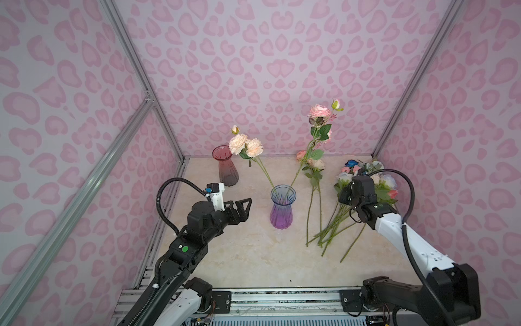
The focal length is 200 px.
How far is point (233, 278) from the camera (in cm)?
81.1
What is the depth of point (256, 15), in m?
0.755
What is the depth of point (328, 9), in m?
0.741
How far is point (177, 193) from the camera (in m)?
1.091
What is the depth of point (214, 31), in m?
0.787
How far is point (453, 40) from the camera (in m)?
0.745
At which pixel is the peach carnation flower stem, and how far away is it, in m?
(249, 149), 0.708 m
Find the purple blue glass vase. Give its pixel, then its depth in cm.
(284, 196), 82.7 cm
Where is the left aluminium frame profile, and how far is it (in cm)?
(151, 103), 90.7 cm
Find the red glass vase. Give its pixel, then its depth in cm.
(228, 174), 103.5 cm
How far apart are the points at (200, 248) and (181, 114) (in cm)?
76.9
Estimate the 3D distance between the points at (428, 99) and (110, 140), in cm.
127.5
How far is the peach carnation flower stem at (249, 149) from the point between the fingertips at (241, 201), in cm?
18.6
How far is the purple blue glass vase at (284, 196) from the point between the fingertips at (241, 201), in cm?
18.8
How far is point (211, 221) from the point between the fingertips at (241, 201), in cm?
19.2
